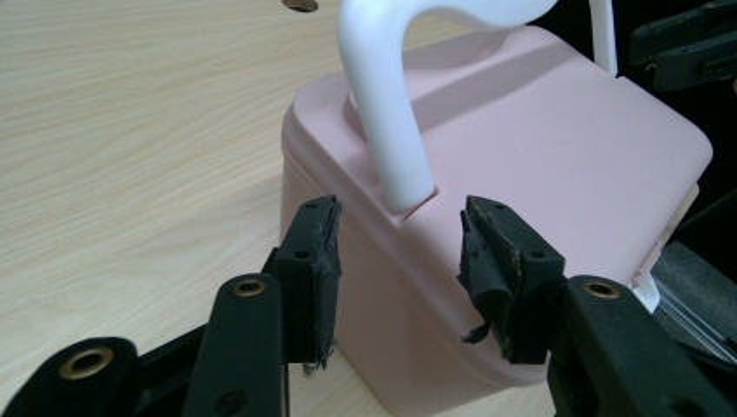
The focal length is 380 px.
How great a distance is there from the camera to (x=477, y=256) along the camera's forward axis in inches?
3.47

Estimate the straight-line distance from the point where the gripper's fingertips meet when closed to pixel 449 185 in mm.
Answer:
44

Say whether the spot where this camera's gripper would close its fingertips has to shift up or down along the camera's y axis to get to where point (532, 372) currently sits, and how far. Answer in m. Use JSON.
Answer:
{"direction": "down", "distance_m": 0.040}

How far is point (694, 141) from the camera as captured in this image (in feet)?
0.671

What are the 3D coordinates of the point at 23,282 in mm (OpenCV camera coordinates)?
(-212, 45, 230)

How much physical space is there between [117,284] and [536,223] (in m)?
0.250

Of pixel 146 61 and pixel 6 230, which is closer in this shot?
pixel 6 230

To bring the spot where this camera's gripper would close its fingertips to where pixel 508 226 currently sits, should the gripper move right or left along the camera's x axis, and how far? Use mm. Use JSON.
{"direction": "right", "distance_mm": 23}

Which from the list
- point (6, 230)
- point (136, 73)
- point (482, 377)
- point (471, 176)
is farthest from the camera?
point (136, 73)

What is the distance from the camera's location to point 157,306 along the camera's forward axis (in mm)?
239

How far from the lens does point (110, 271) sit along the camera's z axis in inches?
9.65

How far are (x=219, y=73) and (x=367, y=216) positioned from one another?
1.054 feet

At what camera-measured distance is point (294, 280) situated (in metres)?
0.074

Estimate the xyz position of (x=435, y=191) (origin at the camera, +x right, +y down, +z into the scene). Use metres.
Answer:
(0.025, -0.006, 0.141)

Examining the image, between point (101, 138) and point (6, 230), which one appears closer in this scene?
point (6, 230)

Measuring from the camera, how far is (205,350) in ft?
0.188

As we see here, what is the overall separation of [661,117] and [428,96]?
0.463 ft

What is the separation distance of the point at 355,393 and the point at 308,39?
40.2 cm

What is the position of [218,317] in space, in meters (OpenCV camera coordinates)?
(-0.025, 0.018, 0.063)

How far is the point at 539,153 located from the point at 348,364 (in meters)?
0.171

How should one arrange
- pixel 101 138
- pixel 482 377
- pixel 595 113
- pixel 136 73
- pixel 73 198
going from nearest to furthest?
pixel 482 377 < pixel 595 113 < pixel 73 198 < pixel 101 138 < pixel 136 73

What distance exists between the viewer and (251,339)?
0.059 m

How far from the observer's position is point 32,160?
11.02 inches

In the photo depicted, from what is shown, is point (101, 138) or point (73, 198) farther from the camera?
point (101, 138)

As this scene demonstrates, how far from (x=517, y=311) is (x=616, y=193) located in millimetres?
131

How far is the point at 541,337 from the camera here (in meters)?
0.078

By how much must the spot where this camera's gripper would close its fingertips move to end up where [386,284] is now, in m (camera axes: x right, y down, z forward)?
(-0.002, 0.025, 0.050)
